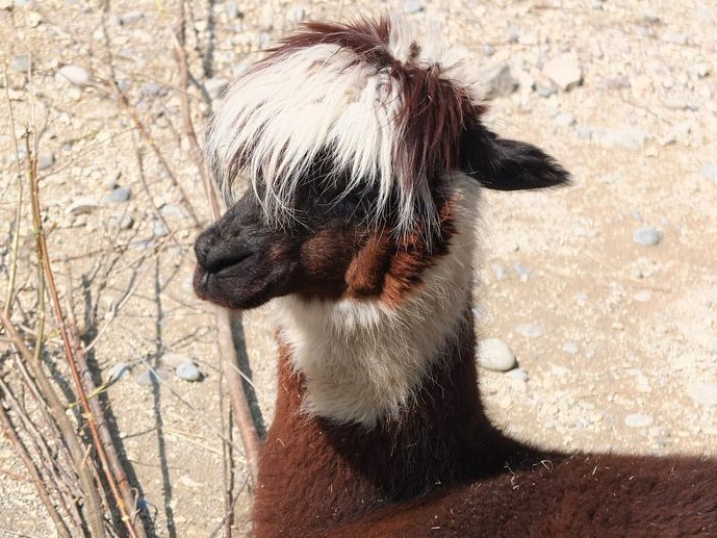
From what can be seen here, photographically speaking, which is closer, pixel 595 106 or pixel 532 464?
pixel 532 464

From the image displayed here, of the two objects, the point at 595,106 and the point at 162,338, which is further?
the point at 595,106

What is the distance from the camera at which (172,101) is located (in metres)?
6.56

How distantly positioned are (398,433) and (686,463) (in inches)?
40.4

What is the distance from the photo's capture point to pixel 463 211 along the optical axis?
304 cm

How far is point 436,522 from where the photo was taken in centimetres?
309

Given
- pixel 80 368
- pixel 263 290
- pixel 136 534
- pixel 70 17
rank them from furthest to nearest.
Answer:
pixel 70 17 > pixel 80 368 > pixel 136 534 > pixel 263 290

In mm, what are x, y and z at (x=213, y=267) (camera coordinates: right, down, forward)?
(-469, -3, 2929)

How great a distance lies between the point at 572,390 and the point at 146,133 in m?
3.29

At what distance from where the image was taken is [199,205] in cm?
597

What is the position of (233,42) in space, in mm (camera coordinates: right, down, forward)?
(-980, -1780, 7092)

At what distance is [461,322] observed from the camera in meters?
3.23

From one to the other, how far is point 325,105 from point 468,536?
1.50 meters

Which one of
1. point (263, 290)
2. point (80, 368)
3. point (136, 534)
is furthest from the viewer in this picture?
point (80, 368)

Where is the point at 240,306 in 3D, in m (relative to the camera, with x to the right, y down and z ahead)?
(-0.38, 0.12, 2.95)

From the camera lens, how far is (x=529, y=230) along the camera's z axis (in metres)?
6.12

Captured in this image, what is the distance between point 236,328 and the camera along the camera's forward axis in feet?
17.6

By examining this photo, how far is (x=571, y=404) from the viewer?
5.12 meters

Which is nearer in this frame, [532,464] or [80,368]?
[532,464]

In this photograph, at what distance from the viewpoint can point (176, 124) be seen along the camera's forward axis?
642 cm

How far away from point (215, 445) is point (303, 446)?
1541 millimetres

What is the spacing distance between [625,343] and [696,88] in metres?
2.79

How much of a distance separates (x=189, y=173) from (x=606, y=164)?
301 cm
